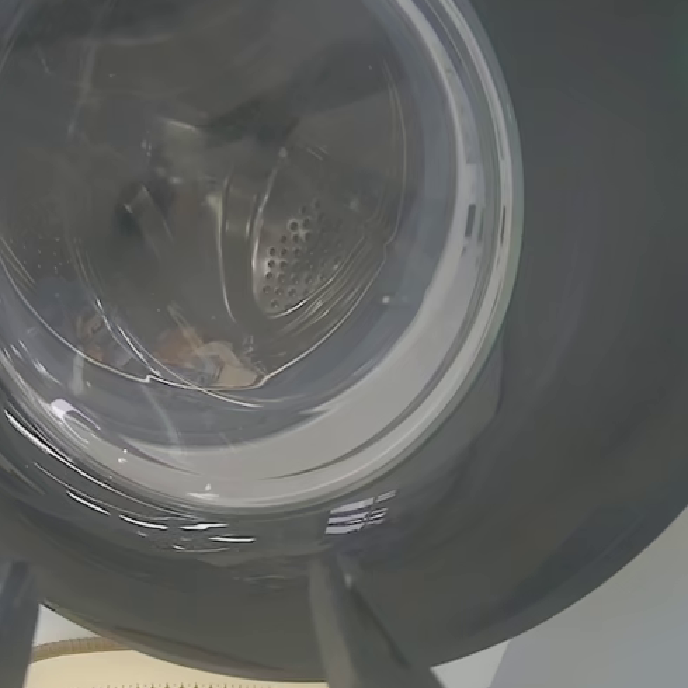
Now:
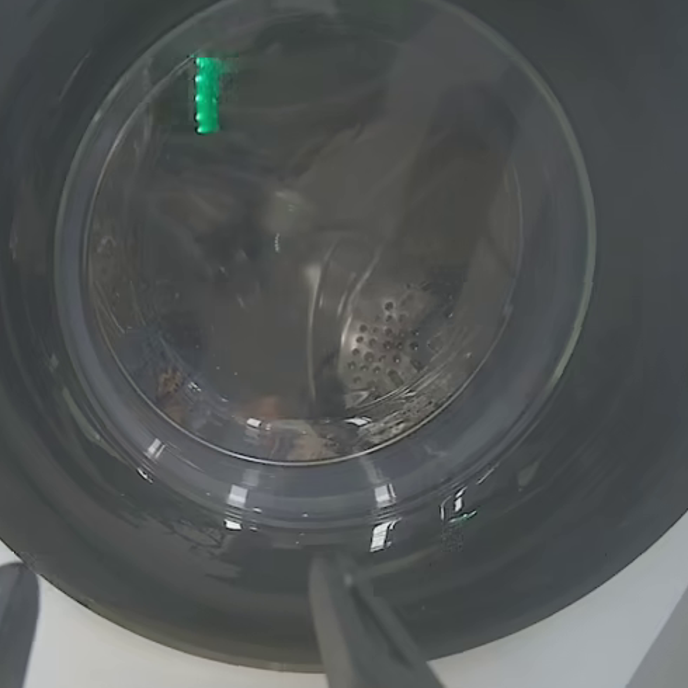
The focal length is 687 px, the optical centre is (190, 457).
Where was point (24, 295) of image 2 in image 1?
out of view
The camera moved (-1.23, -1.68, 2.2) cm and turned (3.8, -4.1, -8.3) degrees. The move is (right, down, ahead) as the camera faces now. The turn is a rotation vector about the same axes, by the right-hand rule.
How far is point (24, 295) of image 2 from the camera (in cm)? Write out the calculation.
Match in image 1: out of view, so can't triangulate
Depth by eye ≈ 39.0 cm
